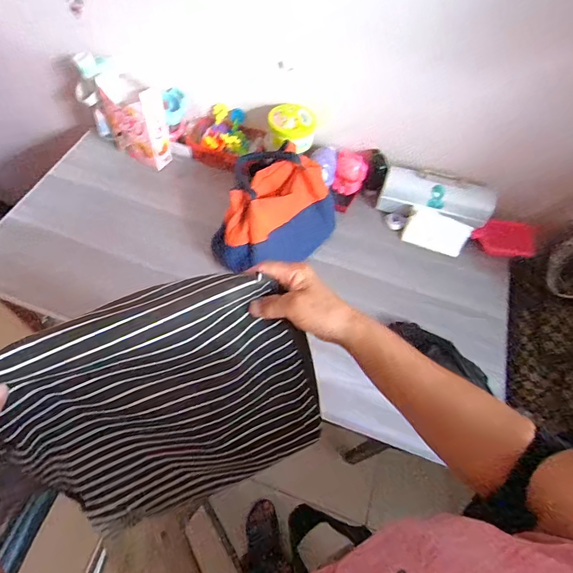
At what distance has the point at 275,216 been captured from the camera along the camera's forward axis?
716 millimetres

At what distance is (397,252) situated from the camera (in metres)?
0.825

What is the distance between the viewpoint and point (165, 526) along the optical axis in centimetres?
76.3

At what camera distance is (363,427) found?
63.2 centimetres

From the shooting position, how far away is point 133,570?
734mm

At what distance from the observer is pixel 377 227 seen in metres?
0.852

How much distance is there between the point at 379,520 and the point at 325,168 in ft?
3.521

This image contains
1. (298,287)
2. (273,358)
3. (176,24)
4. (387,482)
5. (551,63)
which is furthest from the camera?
(387,482)

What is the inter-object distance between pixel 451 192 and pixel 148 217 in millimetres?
636

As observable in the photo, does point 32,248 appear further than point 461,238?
No

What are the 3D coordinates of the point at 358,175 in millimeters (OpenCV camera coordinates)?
(153, -246, 865)

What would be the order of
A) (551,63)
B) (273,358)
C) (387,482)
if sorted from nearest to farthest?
(273,358) < (551,63) < (387,482)

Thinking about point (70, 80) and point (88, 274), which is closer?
point (88, 274)

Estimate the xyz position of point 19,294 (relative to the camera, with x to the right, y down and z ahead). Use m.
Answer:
(-0.491, 0.013, 0.682)

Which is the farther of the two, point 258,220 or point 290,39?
point 290,39

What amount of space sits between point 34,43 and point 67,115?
189 millimetres

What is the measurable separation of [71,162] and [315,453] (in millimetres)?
1118

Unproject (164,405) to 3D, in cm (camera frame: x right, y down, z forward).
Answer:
(-14.5, 13.8, 45.2)

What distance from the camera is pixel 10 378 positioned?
0.344 metres

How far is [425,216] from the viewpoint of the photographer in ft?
2.723

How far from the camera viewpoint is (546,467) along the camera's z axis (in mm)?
339

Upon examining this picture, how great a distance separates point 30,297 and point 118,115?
1.367 feet

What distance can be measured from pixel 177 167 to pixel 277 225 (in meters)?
0.352
